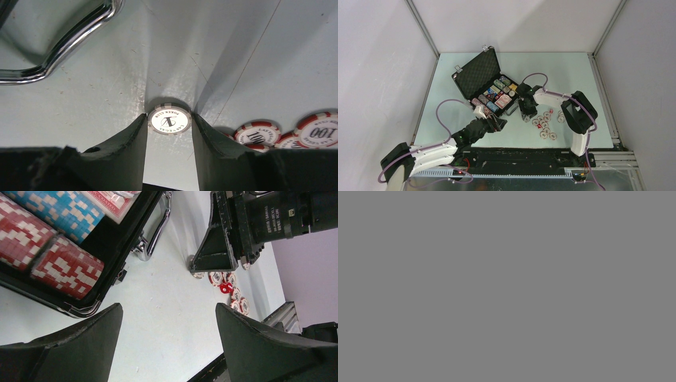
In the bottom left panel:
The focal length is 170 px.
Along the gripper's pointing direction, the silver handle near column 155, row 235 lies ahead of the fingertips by 13 cm.
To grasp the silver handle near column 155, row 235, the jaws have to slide left.
